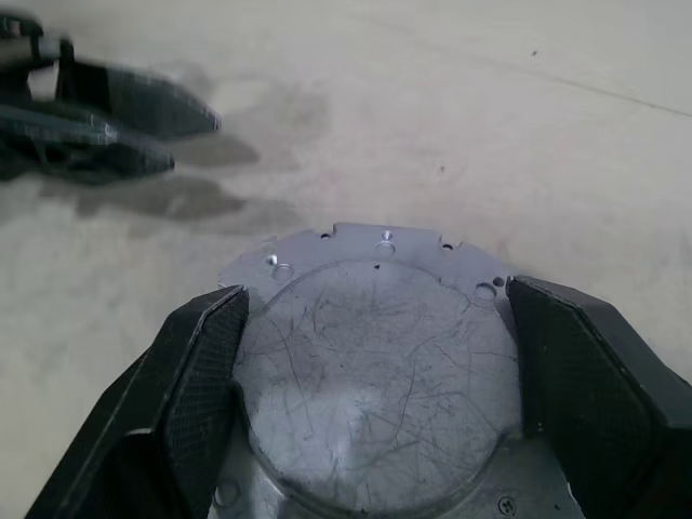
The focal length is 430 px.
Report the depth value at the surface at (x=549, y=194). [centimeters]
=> 20 cm.
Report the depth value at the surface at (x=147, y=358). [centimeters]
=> 7 cm.
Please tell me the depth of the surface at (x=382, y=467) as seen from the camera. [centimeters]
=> 8 cm.
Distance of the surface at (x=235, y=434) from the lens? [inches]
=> 3 in.
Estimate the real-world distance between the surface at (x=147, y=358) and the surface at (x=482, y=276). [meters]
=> 0.08 m.
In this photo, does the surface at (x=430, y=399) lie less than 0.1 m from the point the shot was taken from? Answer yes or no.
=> Yes.
